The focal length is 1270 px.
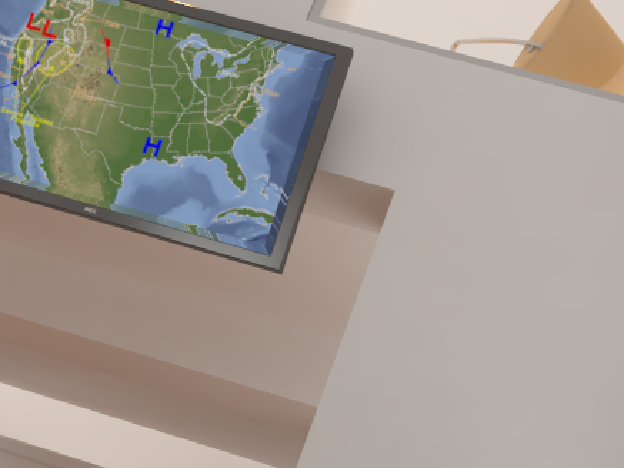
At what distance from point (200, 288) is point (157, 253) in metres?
0.36

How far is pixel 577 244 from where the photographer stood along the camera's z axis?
4292 mm

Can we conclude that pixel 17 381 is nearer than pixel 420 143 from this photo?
No

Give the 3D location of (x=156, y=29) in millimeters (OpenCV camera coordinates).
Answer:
(-540, -712, 4482)

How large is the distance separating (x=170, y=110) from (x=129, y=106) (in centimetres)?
15

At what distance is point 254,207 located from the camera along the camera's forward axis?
428cm

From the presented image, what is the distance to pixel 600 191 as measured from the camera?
4.38 metres

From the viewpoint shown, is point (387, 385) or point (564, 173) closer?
point (387, 385)

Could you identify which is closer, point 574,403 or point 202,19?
point 574,403

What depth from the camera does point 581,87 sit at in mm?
4607

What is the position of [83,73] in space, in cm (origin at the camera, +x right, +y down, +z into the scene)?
(-79, -56, 447)

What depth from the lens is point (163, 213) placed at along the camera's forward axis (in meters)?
4.32

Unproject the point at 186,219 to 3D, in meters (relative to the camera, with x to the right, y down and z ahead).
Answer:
(-0.42, -0.05, 4.30)

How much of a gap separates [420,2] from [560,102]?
2.24 feet

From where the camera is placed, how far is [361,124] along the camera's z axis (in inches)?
179

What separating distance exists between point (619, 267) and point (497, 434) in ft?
2.43

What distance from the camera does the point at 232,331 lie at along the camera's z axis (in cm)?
686

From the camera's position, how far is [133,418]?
9418 mm

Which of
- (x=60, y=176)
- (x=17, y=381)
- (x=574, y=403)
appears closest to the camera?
(x=574, y=403)

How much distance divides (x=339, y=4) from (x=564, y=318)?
1.52 metres

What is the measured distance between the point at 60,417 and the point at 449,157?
7153 mm

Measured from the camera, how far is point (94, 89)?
446 centimetres

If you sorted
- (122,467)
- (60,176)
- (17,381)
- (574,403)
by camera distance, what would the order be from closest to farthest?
(574,403) → (60,176) → (17,381) → (122,467)
